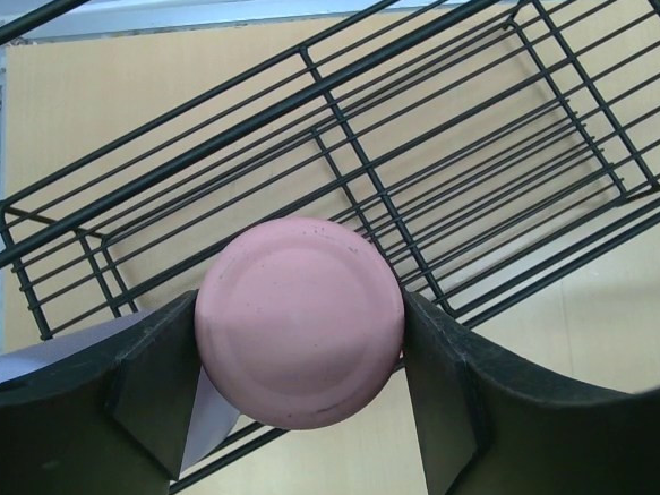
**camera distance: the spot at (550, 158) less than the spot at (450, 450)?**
no

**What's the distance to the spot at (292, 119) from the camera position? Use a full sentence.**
The distance between the lens and the spot at (292, 119) is 41.5 centimeters.

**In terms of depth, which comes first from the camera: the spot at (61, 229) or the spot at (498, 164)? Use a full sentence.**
Looking at the spot at (61, 229) and the spot at (498, 164), the camera sits closer to the spot at (61, 229).

